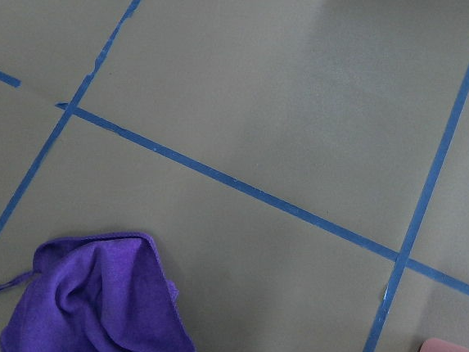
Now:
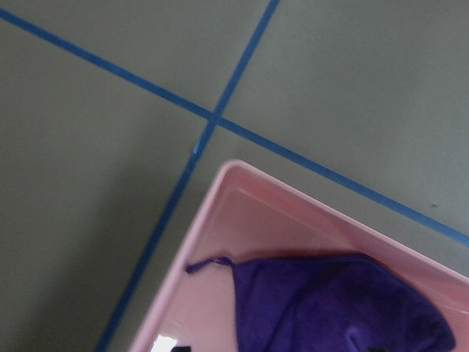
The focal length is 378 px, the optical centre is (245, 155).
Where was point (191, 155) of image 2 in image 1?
[381, 300]
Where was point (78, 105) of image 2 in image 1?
[258, 249]
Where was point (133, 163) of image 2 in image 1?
[321, 312]
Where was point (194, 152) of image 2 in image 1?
[384, 298]
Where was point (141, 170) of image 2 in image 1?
[329, 320]
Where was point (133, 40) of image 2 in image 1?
[307, 176]
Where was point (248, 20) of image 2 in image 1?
[423, 146]
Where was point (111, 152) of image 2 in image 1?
[297, 301]
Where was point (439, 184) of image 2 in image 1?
out of view
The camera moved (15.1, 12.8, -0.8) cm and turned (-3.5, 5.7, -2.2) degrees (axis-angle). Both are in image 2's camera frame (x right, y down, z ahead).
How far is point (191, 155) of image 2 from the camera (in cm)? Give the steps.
In image 1: (381, 300)
Lens distortion: small
Without the rotation = (381, 300) rotated by (3.5, -5.7, 2.2) degrees = (333, 274)
Disparity in x = 333 - 191 = 142 px
Pixels from centre = 333 - 245 = 88 px
Depth = (focal length × move right - pixels from centre × move ahead) / disparity = (378 × 15.1 - 88 × (-0.8)) / 142 = (5707.8 - (-70.4)) / 142 = 5778.2 / 142 = 40.7 cm
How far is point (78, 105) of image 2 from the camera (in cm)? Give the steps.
In image 1: (258, 249)
Lens distortion: small
Without the rotation = (258, 249) rotated by (3.5, -5.7, 2.2) degrees = (217, 225)
Disparity in x = 217 - 78 = 139 px
Pixels from centre = 217 - 245 = -28 px
Depth = (focal length × move right - pixels from centre × move ahead) / disparity = (378 × 15.1 - (-28) × (-0.8)) / 139 = (5707.8 - 22.4) / 139 = 5685.4 / 139 = 40.9 cm
